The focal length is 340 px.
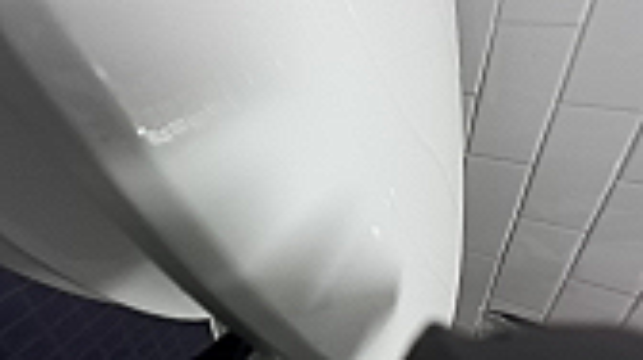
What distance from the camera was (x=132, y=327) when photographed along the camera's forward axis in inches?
28.76

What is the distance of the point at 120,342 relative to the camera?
2.323ft

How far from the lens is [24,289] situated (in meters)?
0.525

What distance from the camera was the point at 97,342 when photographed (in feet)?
2.162

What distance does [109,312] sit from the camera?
671 millimetres

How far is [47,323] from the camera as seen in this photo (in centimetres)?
56.7

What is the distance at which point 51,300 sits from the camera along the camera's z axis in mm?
565

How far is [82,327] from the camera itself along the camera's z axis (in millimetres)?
625
